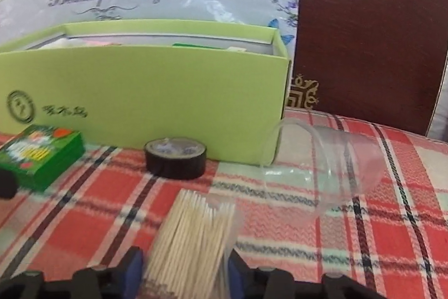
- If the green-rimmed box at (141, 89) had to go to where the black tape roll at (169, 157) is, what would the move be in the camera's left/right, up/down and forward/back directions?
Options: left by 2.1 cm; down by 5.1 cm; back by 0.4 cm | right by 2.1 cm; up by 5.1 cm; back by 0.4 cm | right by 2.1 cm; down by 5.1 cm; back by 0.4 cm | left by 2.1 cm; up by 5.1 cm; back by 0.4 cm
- right by 2.1 cm; down by 5.1 cm; back by 0.4 cm
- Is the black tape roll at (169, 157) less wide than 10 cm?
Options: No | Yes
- Yes
